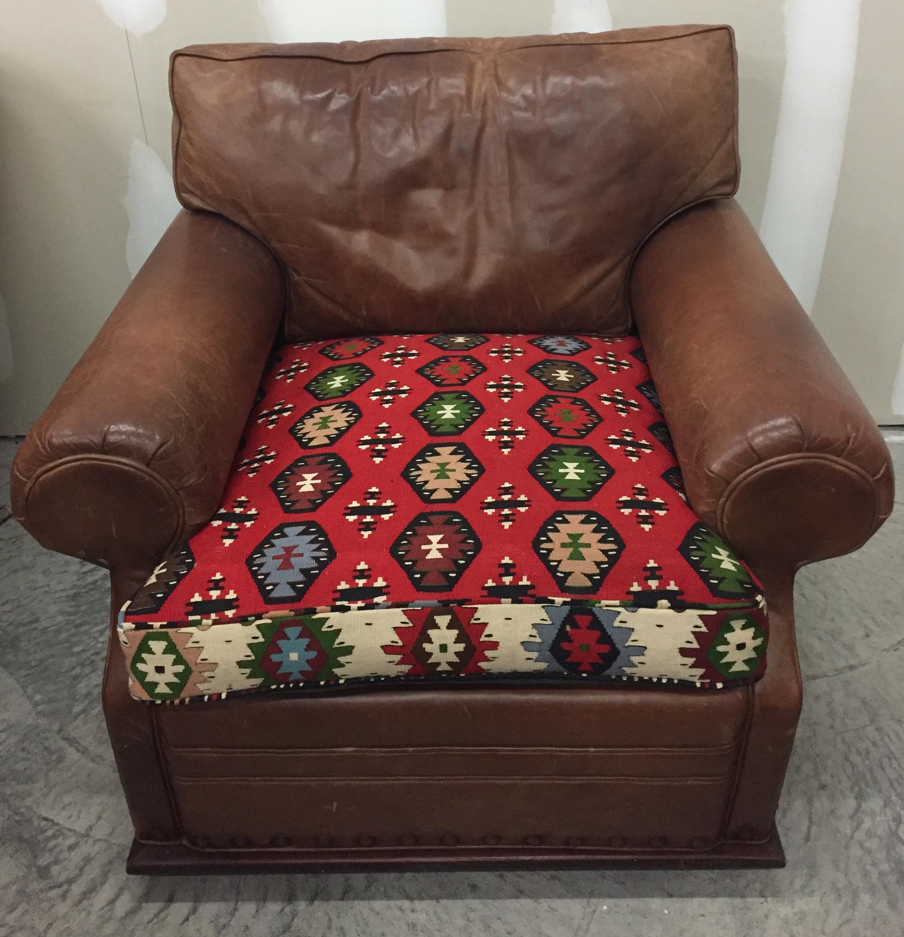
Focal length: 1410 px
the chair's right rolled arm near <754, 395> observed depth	1.5 meters
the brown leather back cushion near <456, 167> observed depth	1.9 meters
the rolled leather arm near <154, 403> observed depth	1.5 meters
